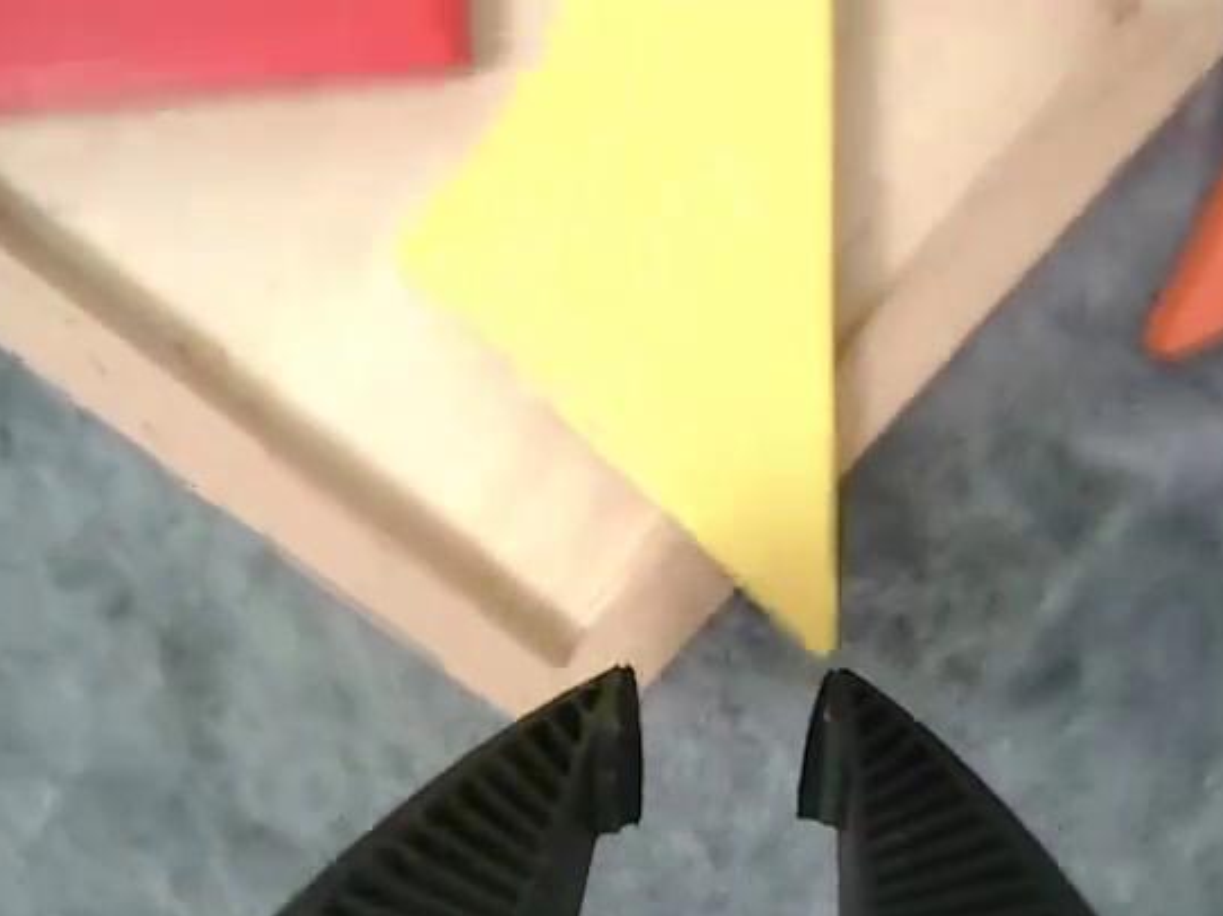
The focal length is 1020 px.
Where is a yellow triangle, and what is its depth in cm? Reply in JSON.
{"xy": [630, 235], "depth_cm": 12.4}
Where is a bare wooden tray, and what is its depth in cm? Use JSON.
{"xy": [188, 265], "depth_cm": 12.6}
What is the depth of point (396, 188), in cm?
12.3
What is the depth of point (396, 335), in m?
0.13
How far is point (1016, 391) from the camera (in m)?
0.13
